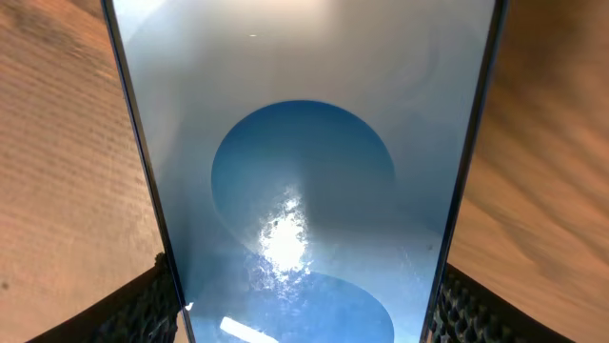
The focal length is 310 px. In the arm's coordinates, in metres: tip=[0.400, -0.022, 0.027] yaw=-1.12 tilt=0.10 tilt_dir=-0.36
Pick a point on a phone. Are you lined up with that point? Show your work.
Phone: pixel (305, 100)
Where the gripper would land: (303, 281)
Gap right in the image ≈ -0.001 m
Gap up in the image ≈ 0.056 m
Image right, in the arm's axes = (cos(yaw), sin(yaw)) = (cos(-1.12), sin(-1.12)) = (0.436, -0.900)
Image up, in the arm's axes = (-sin(yaw), cos(yaw)) = (0.900, 0.436)
Move = gap right × image right + gap up × image up = -0.001 × (0.436, -0.900) + 0.056 × (0.900, 0.436) = (0.050, 0.025) m
New position = tip + move = (0.400, -0.022) + (0.050, 0.025) = (0.450, 0.003) m
Length of the move = √(0.050² + 0.025²) = 0.056 m
Lined up (within 0.02 m)? 0.056 ≥ 0.02, so no
